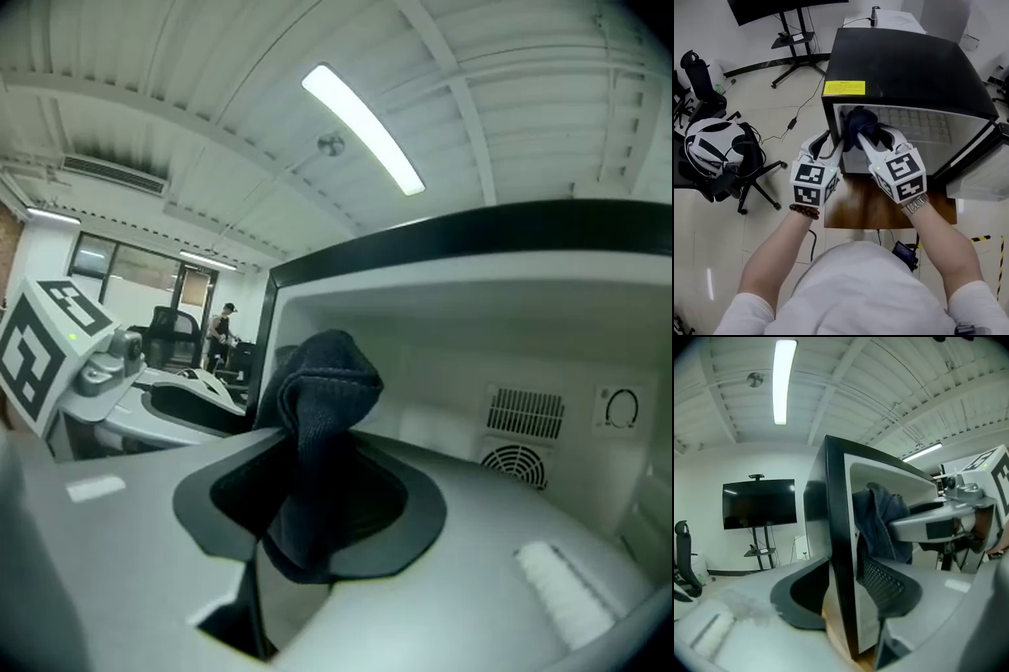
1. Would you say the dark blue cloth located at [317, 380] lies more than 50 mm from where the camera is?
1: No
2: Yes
2
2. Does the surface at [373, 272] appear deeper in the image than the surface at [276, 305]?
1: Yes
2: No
2
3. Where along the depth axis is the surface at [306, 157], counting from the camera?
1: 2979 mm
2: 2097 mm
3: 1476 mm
3
